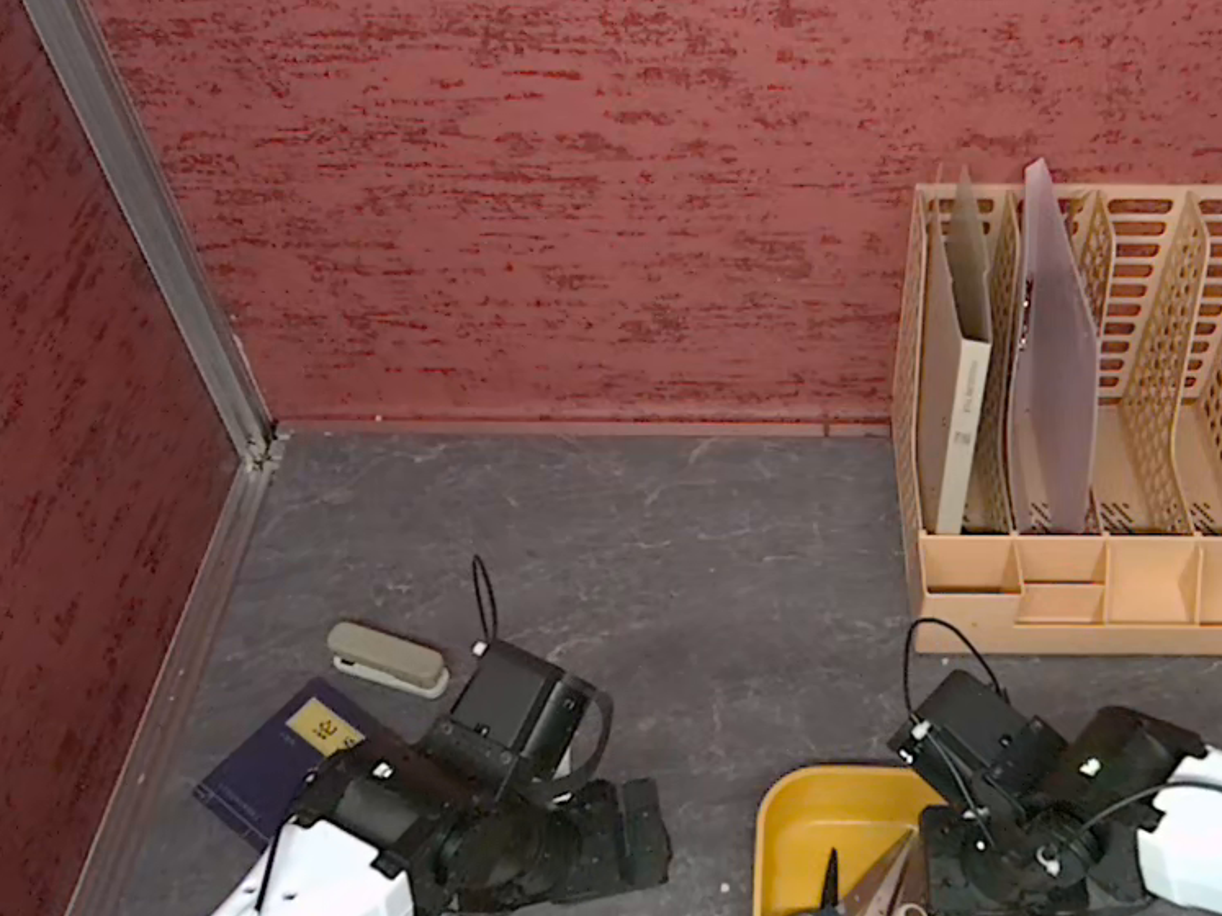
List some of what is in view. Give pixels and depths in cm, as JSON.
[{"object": "translucent purple document folder", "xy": [1055, 466], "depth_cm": 119.1}, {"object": "beige paper folder", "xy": [957, 329], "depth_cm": 87.7}, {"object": "tan plastic file organizer", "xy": [1103, 391], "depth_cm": 123.7}]
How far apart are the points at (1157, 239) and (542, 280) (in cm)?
57.4
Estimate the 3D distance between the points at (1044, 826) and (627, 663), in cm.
54.7
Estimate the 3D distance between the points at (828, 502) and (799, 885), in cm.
40.1
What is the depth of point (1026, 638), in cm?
103.6
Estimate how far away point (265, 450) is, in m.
1.246
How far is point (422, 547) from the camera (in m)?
1.138
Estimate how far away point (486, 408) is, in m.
1.259
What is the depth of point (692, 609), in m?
1.094
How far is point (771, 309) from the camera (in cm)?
115.8
